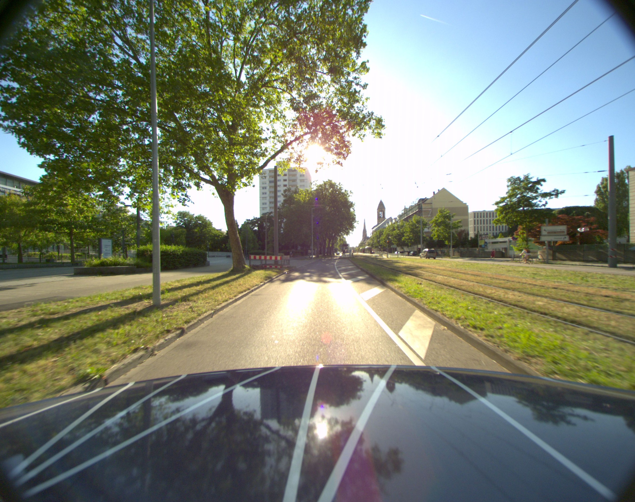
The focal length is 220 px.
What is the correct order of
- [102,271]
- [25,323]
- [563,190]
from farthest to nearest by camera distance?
[563,190], [102,271], [25,323]

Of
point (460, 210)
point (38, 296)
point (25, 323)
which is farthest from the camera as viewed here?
point (460, 210)

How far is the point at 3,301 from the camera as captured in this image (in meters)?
6.44

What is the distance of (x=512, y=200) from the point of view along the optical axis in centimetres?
2635

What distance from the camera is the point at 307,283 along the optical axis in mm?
10898

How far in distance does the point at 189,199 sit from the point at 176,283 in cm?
366

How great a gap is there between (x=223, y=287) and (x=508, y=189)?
107ft

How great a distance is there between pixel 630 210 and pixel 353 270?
89.9 m

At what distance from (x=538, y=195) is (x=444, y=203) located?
1948 inches

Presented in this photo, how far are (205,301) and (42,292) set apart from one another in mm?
6562

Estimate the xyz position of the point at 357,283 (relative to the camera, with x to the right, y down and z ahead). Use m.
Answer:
(1.89, 1.44, 10.85)

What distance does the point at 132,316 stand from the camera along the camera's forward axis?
5.16m

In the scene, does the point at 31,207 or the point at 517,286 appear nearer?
the point at 517,286

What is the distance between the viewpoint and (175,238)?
41.3 m

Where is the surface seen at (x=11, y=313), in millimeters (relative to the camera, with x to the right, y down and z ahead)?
(-7199, 1409, 5229)

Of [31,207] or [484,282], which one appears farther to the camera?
[31,207]

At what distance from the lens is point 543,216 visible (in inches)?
960

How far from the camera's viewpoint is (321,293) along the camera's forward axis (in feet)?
28.4

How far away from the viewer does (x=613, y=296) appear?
258 inches

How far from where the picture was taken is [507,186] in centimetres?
2749

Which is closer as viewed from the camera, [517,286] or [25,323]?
[25,323]

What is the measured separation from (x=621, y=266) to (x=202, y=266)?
3554 cm

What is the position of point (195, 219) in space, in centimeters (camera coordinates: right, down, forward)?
(-4138, -1153, 7507)
